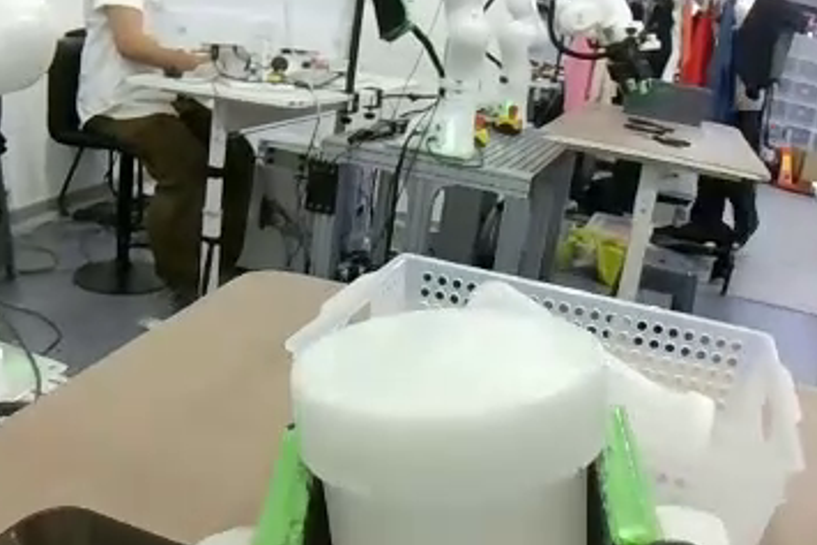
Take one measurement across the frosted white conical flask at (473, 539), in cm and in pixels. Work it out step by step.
True span ≈ 3.8 cm
Opposite edges: (333, 541), (582, 539)
Apparent span = √((582 - 333)² + (541 - 539)²) = 249 px
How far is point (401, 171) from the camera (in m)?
2.235
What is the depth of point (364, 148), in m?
2.241
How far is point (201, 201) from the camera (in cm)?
264.4
